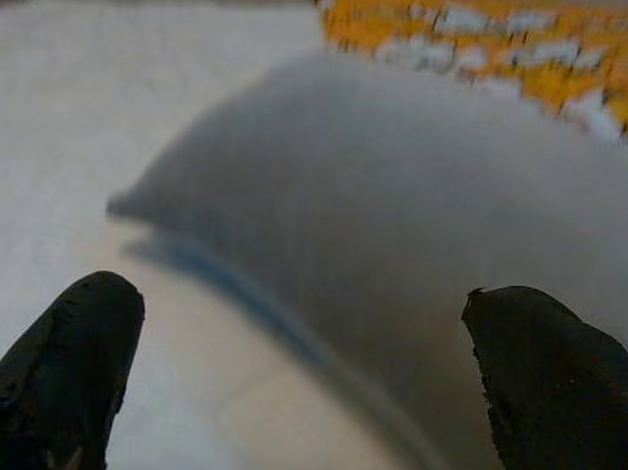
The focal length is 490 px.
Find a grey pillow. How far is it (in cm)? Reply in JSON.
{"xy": [372, 193], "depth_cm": 25.1}
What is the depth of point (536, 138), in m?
0.250
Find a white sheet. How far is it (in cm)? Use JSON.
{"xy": [22, 114], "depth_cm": 62.1}
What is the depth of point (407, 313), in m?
0.229
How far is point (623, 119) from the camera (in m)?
0.623
